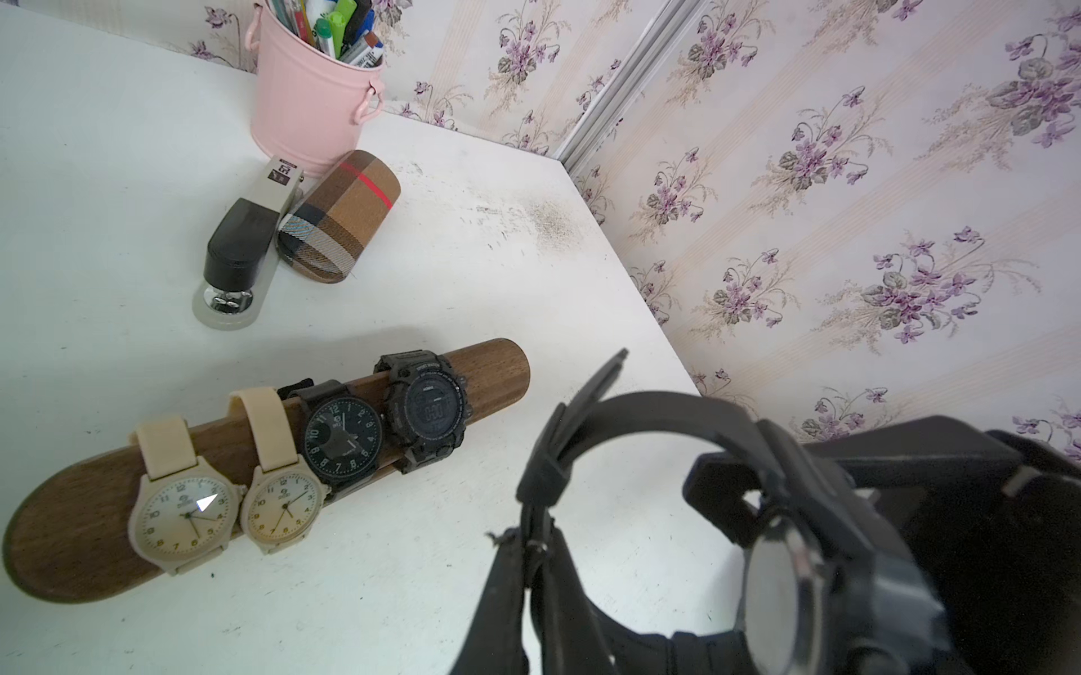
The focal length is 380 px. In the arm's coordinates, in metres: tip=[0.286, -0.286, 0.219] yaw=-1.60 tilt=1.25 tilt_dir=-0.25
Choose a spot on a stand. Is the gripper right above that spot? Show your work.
Stand: pixel (494, 374)
Spot straight below the gripper: (341, 624)
Offset right in the picture: about 0.046 m
Offset up in the picture: about 0.137 m
Picture right, in the arm's axes = (cos(yaw), sin(yaw)) = (cos(-1.60), sin(-1.60)) = (-0.029, -1.000)
Picture up, in the arm's axes = (-sin(yaw), cos(yaw)) = (1.000, -0.029)
Move = offset right * picture right + offset up * picture up = 0.046 * (-0.029, -1.000) + 0.137 * (1.000, -0.029) = (0.136, -0.050) m
Goal = tip + move = (0.286, -0.286) + (0.136, -0.050) = (0.422, -0.336) m
Length of the move = sqrt(0.136^2 + (-0.050)^2) = 0.145 m
Lined up (within 0.02 m)? 0.145 >= 0.02, so no
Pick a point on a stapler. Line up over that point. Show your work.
Stapler: pixel (240, 245)
Spot straight below the gripper: (341, 624)
Offset right in the picture: about -0.132 m
Offset up in the picture: about 0.174 m
Picture right, in the arm's axes = (cos(yaw), sin(yaw)) = (cos(-1.60), sin(-1.60)) = (-0.029, -1.000)
Picture up, in the arm's axes = (-sin(yaw), cos(yaw)) = (1.000, -0.029)
Move = offset right * picture right + offset up * picture up = -0.132 * (-0.029, -1.000) + 0.174 * (1.000, -0.029) = (0.178, 0.127) m
Goal = tip + move = (0.286, -0.286) + (0.178, 0.127) = (0.464, -0.159) m
Length of the move = sqrt(0.178^2 + 0.127^2) = 0.219 m
Lined up before the move (within 0.02 m)? 0.219 >= 0.02, so no
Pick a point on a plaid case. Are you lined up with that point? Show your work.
Plaid case: pixel (339, 215)
Spot straight below the gripper: (341, 624)
Offset right in the picture: about -0.095 m
Offset up in the picture: about 0.263 m
Picture right, in the arm's axes = (cos(yaw), sin(yaw)) = (cos(-1.60), sin(-1.60)) = (-0.029, -1.000)
Picture up, in the arm's axes = (-sin(yaw), cos(yaw)) = (1.000, -0.029)
Move = offset right * picture right + offset up * picture up = -0.095 * (-0.029, -1.000) + 0.263 * (1.000, -0.029) = (0.266, 0.087) m
Goal = tip + move = (0.286, -0.286) + (0.266, 0.087) = (0.552, -0.199) m
Length of the move = sqrt(0.266^2 + 0.087^2) = 0.280 m
Lined up (within 0.02 m)? 0.280 >= 0.02, so no
